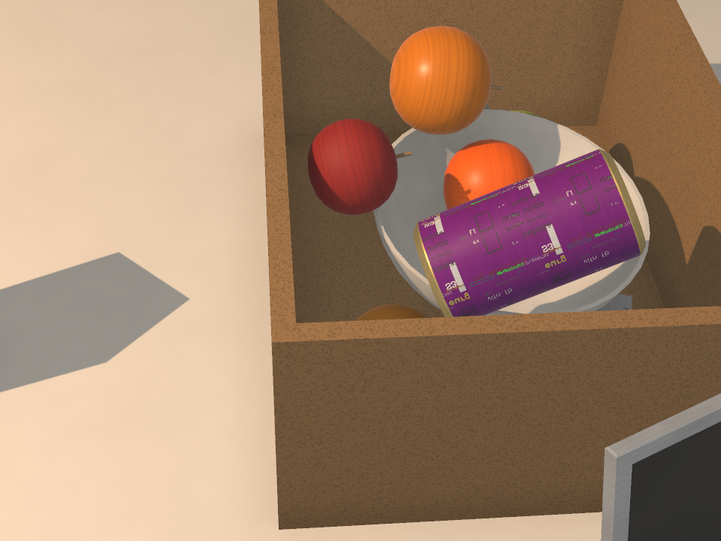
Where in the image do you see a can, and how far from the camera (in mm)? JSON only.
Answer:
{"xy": [529, 237], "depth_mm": 647}

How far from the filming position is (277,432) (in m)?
0.638

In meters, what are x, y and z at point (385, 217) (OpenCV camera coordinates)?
(0.017, -0.036, 0.789)

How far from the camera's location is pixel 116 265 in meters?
0.865

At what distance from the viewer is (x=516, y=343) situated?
1.977 feet

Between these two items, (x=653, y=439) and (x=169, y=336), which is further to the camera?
(x=169, y=336)

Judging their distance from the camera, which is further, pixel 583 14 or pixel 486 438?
pixel 583 14

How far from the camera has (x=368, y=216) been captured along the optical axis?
2.981 ft

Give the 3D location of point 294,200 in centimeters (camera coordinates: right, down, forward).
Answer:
(-5.3, -5.5, 91.9)

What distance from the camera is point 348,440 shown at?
2.129ft

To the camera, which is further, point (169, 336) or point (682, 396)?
point (169, 336)

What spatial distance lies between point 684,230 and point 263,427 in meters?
0.318

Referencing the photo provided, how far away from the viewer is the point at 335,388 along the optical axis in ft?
2.022

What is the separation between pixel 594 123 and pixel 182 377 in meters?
0.434

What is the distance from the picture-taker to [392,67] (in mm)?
784

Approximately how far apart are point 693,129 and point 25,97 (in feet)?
1.868

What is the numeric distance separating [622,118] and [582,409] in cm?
35.7

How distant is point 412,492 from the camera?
69.0cm
